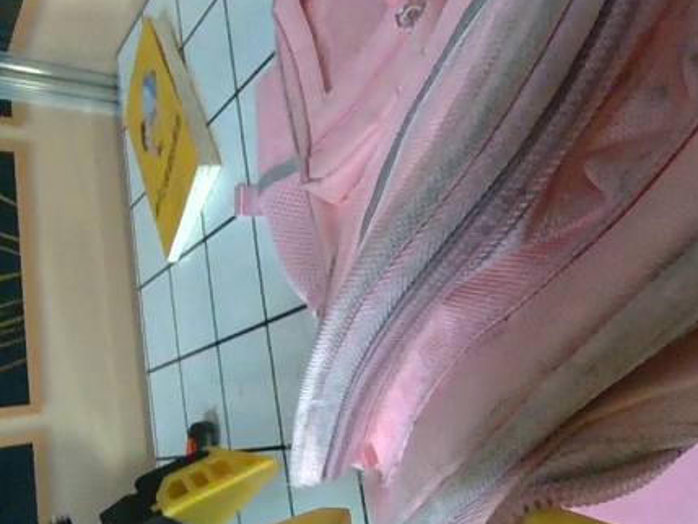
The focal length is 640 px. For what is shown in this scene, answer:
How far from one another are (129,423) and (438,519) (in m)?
0.784

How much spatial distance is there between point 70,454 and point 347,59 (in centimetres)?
62.5

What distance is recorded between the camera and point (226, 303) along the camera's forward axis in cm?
58.8

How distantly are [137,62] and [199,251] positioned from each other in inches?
9.57

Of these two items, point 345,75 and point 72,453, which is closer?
point 345,75

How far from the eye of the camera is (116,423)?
0.800m

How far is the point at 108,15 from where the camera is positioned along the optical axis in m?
0.773

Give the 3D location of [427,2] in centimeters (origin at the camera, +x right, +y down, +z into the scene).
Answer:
(3.5, -11.5, 29.1)

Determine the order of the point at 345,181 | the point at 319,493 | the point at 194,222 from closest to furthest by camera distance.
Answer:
the point at 345,181 < the point at 319,493 < the point at 194,222

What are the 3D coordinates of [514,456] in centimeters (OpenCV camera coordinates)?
(2.3, 2.7, 8.7)

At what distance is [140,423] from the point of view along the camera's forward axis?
807mm

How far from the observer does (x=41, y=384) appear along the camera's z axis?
774 millimetres

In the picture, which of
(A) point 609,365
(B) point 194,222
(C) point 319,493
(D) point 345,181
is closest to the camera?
(A) point 609,365

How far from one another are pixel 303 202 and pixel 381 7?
11.2cm

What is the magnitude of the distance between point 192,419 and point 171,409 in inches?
2.26

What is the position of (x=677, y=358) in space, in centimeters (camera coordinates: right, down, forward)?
(4.7, 1.4, 8.7)

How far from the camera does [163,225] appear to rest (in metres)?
0.680

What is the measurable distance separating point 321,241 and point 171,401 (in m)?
0.416

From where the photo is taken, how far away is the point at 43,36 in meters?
0.800

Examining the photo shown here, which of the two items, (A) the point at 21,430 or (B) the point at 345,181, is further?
(A) the point at 21,430

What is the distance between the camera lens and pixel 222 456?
34.8cm

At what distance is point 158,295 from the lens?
733mm

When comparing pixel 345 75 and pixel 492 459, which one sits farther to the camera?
pixel 345 75
